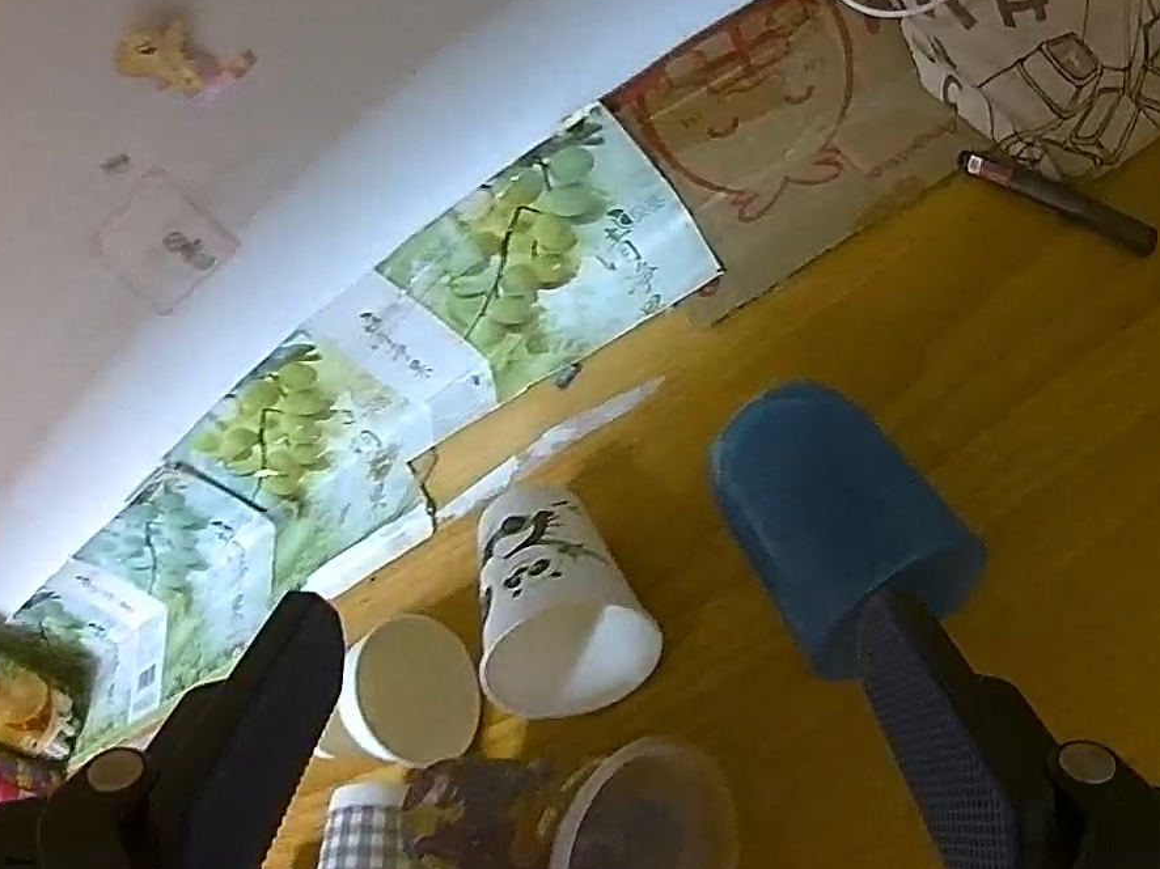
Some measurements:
the blue cup @ 828,513 z distance from camera - 25.6 cm
the white panda-print cup @ 574,644 z distance from camera - 31.3 cm
the pen @ 1002,170 z distance from camera - 34.3 cm
max dimension of the white panda-print cup @ 574,644 - 9.6 cm
real distance the pen @ 1002,170 to the blue cup @ 828,513 - 20.4 cm
